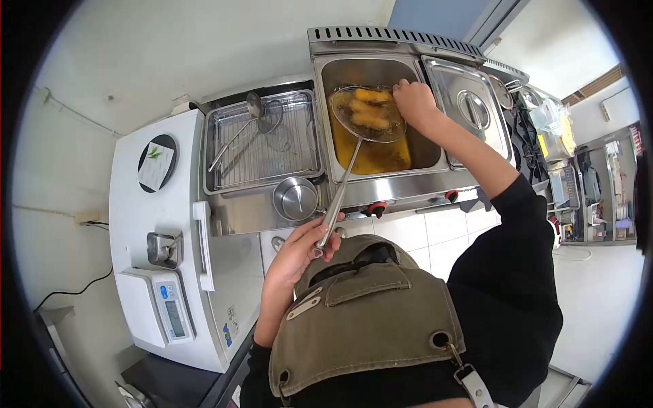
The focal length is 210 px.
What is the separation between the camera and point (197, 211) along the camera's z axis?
1.816 ft

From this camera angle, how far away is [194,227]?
0.549m

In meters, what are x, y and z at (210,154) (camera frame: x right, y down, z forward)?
(-0.425, -0.167, 0.635)

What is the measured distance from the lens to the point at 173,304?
0.436m

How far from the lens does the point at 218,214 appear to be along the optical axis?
2.178 feet

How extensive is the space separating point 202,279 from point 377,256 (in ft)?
1.721

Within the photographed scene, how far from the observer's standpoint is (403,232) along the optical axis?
4.612 ft

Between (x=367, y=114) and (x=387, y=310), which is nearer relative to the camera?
(x=387, y=310)

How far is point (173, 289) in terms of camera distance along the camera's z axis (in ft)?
1.470

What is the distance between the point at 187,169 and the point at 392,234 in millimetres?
1263

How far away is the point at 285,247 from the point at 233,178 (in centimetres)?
51.5

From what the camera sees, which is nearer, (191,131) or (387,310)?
(387,310)

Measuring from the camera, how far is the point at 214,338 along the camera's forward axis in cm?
50.6

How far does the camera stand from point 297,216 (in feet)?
2.294

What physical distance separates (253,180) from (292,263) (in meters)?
0.486

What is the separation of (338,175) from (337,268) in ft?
0.693

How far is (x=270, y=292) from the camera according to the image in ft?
0.975

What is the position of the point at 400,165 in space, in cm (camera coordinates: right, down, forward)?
(18.7, -9.8, 53.7)

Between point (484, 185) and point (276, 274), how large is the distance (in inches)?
14.11

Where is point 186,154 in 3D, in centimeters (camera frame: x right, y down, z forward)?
(-46.6, -15.5, 54.1)
